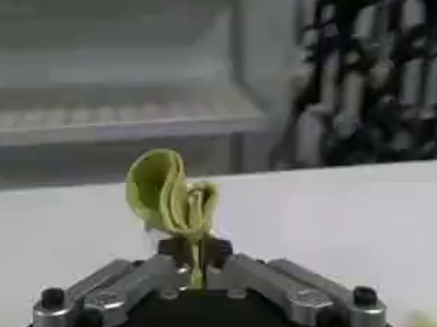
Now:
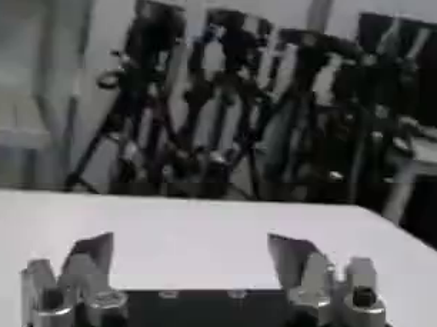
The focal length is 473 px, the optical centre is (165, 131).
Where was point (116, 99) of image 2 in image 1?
[312, 72]
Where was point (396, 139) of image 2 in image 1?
out of view
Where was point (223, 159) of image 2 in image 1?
[430, 114]
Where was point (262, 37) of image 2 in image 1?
out of view
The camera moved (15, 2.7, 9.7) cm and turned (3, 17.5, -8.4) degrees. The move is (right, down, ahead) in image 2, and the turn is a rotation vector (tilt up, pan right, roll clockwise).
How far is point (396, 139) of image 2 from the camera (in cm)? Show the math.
Match in image 1: out of view, so can't triangulate
Depth by eye ≈ 145.7 cm
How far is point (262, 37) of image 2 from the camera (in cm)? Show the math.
Match in image 1: out of view, so can't triangulate
Depth by eye ≈ 138.2 cm
